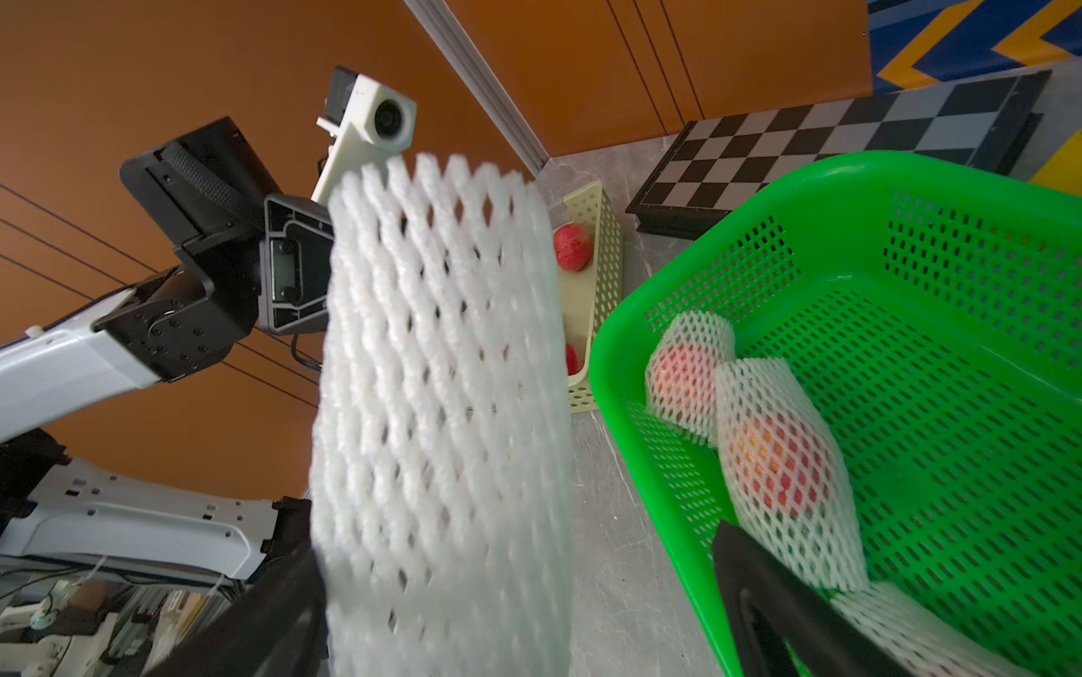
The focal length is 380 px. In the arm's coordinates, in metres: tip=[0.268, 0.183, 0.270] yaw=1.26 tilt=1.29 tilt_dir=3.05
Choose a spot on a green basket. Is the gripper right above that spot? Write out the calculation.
Green basket: pixel (896, 271)
Where the gripper would land: (532, 547)
Gap right in the image ≈ 0.178 m
Gap up in the image ≈ 0.206 m
Image right, in the arm's axes = (cos(yaw), sin(yaw)) = (cos(1.26), sin(1.26)) = (0.306, 0.952)
Image up, in the arm's axes = (-sin(yaw), cos(yaw)) = (-0.952, 0.306)
Move = gap right × image right + gap up × image up = 0.178 × (0.306, 0.952) + 0.206 × (-0.952, 0.306) = (-0.142, 0.232) m
Target = tip + move = (0.268, 0.183) + (-0.142, 0.232) = (0.126, 0.415) m
Distance to move = √((-0.142)² + 0.232²) = 0.272 m
Lined up (within 0.02 m)? 0.272 ≥ 0.02, so no
